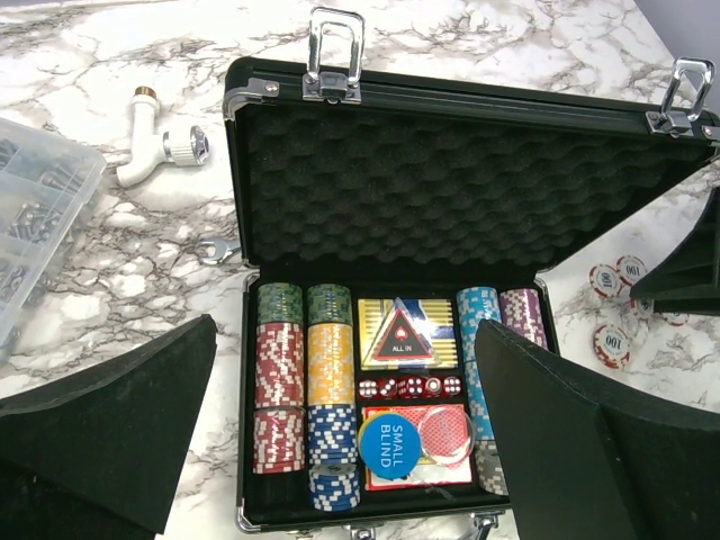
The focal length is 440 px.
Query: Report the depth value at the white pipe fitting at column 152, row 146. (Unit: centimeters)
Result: Depth: 42.9 cm.
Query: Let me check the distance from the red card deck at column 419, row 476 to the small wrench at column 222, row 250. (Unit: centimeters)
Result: The distance is about 27.2 cm.
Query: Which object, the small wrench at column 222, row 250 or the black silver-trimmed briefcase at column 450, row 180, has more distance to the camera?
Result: The small wrench.
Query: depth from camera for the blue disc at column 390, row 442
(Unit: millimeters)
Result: Looks like 358 mm.
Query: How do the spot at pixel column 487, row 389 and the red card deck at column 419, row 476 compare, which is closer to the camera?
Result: That's the spot at pixel column 487, row 389.
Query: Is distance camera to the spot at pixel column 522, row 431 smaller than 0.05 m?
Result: No.
